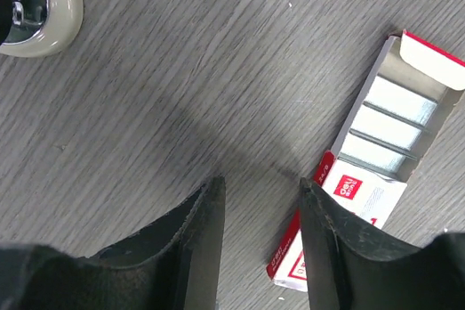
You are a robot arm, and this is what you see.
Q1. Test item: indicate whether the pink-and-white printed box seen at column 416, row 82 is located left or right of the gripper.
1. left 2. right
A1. 2.

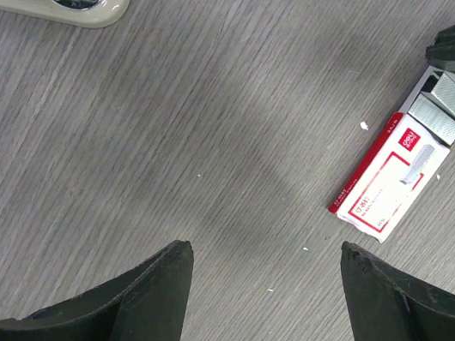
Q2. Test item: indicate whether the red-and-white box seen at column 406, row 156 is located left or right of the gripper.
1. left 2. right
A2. 2.

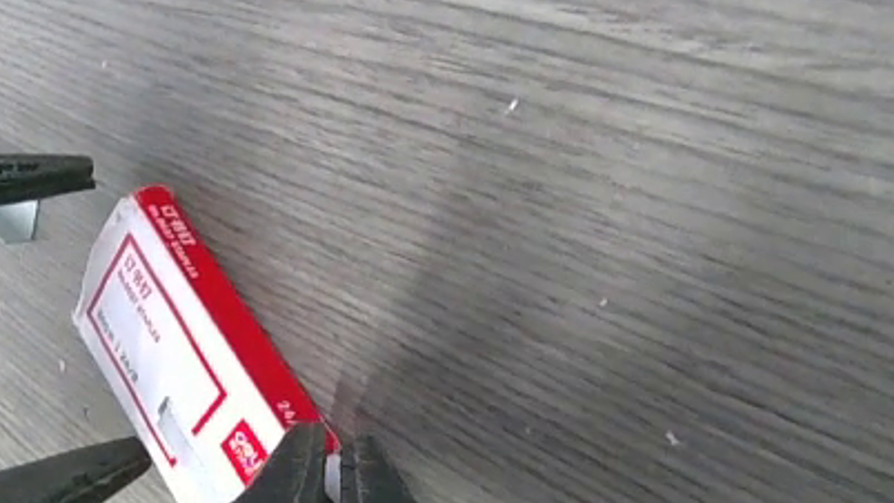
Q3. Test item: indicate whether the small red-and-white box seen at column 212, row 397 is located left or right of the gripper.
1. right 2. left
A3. 2.

